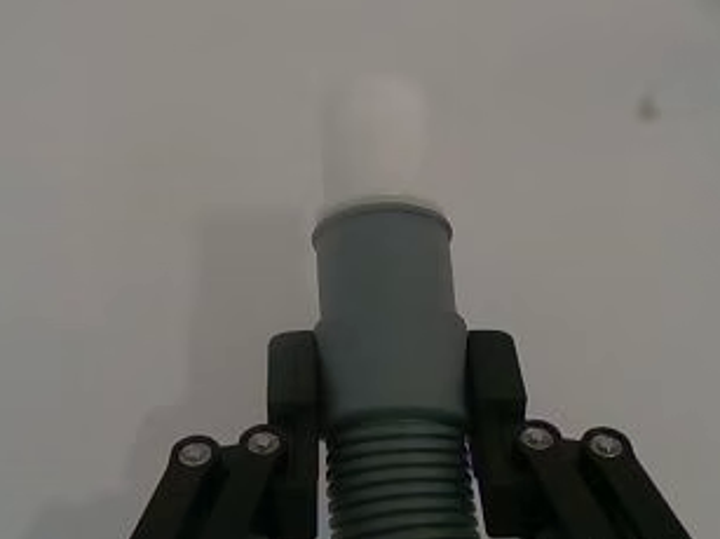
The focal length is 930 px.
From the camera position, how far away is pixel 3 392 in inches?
8.54

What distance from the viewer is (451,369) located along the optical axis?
6.17 inches

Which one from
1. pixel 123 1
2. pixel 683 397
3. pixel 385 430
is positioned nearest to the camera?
pixel 385 430

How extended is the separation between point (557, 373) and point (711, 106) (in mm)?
81

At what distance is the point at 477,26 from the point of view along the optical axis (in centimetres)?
24.8

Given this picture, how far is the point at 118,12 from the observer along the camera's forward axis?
0.865 feet

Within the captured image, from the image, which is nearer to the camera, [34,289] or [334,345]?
[334,345]

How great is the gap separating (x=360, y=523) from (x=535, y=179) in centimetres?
11.0

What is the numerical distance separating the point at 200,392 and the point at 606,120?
119 mm

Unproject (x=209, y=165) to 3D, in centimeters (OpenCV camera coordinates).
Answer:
(-3.9, -2.7, 23.8)

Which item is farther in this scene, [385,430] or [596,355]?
[596,355]

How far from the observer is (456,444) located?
153 mm

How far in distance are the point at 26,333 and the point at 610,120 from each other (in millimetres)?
153

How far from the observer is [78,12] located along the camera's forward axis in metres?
0.265

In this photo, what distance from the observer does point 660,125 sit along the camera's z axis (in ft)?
0.751

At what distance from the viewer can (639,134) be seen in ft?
0.749

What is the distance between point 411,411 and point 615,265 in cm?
8.5

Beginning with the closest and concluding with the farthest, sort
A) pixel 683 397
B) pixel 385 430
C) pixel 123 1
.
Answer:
1. pixel 385 430
2. pixel 683 397
3. pixel 123 1

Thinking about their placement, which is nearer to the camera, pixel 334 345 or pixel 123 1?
pixel 334 345

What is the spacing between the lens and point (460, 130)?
0.234m

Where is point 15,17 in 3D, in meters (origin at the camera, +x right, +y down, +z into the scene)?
(-0.101, -0.074, 0.267)

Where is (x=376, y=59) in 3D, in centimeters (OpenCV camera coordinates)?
(0.4, -5.6, 24.6)

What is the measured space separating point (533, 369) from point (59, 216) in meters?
0.125
